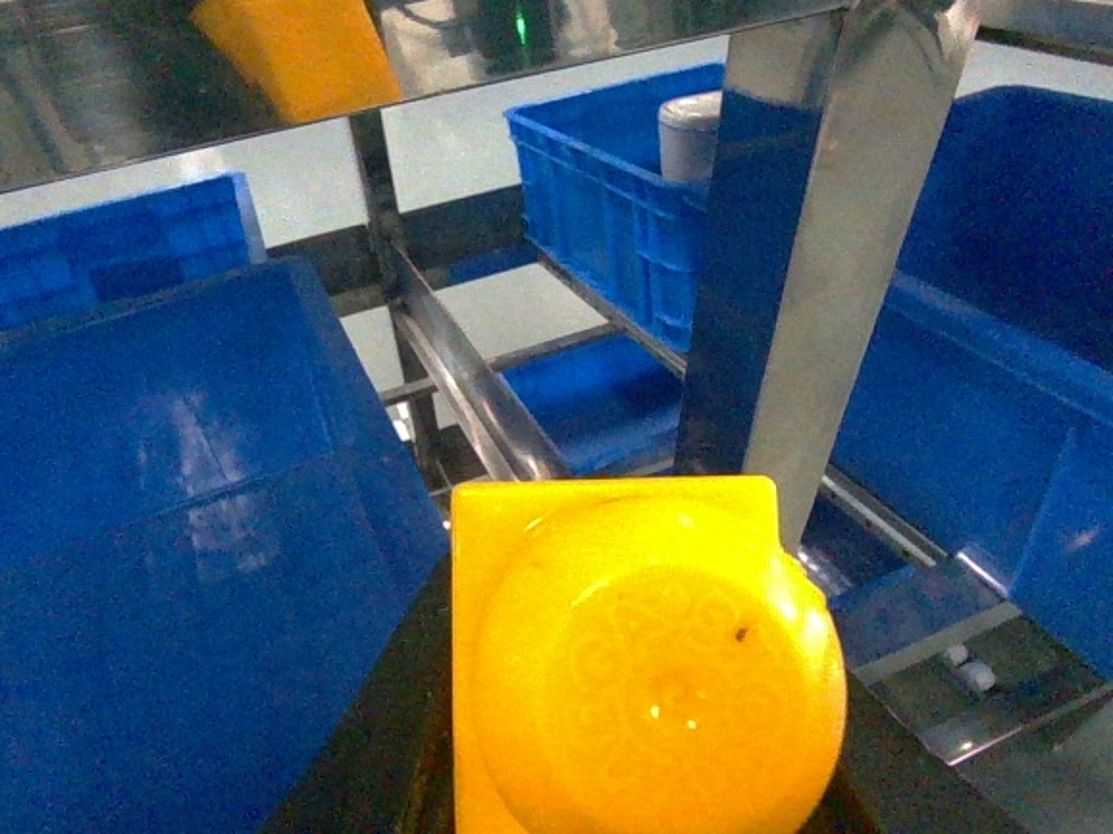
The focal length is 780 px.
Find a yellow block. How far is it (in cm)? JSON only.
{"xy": [642, 675], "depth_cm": 6.1}
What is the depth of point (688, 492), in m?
0.078
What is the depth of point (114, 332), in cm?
51.2
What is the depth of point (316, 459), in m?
0.613
